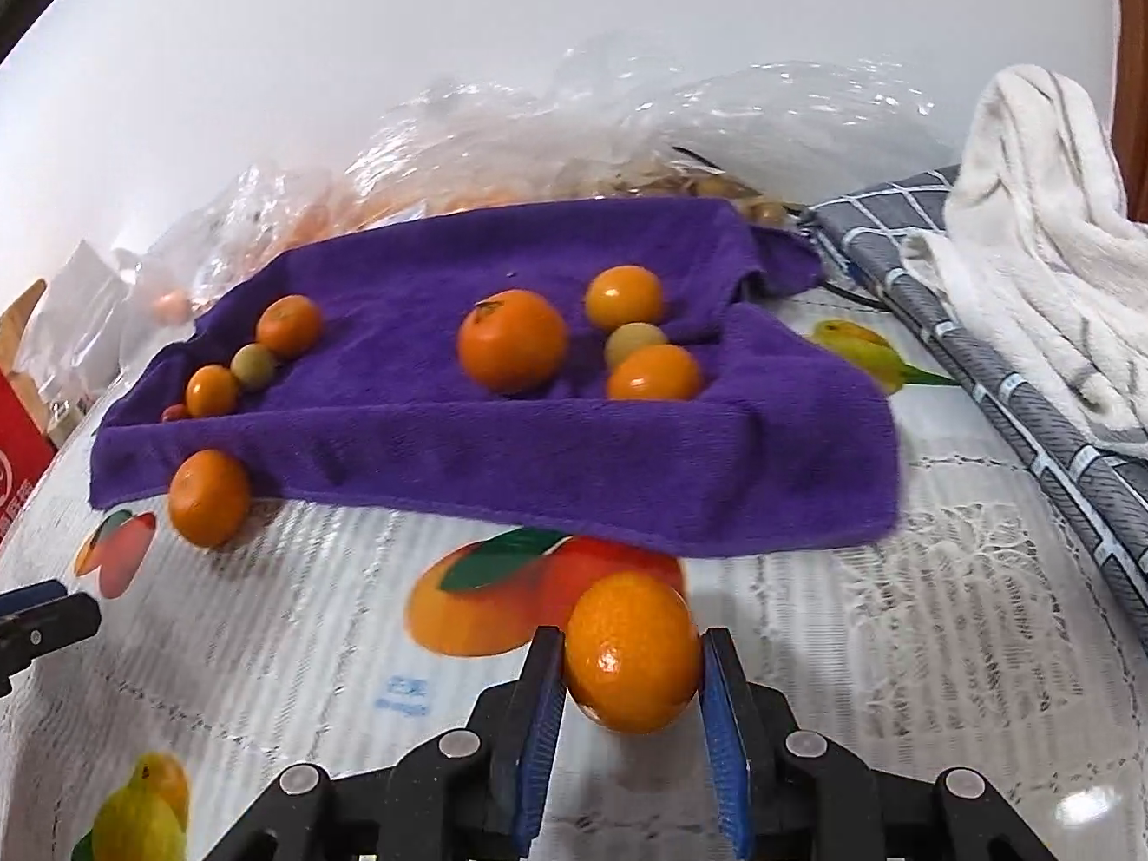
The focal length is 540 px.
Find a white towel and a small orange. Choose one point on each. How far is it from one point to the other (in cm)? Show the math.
White towel: at (1062, 299), depth: about 15.1 cm
Small orange: at (633, 662), depth: about 10.3 cm
Gap across the image: about 20.9 cm
Depth gap = 15.1 - 10.3 = 4.8 cm
Distance = sqrt(gap across the image^2 + depth gap^2) = sqrt(20.9^2 + 4.8^2) = 21.4 cm
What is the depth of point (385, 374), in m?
0.23
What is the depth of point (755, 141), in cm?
28.5
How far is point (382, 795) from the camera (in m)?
0.07
